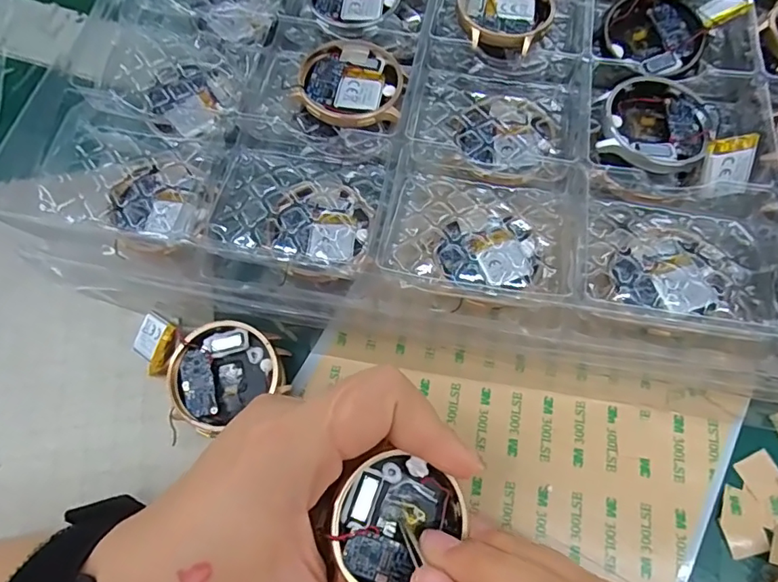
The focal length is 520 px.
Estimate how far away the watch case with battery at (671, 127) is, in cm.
20.5
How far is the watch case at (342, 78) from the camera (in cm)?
22.4
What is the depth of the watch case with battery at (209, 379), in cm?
21.6
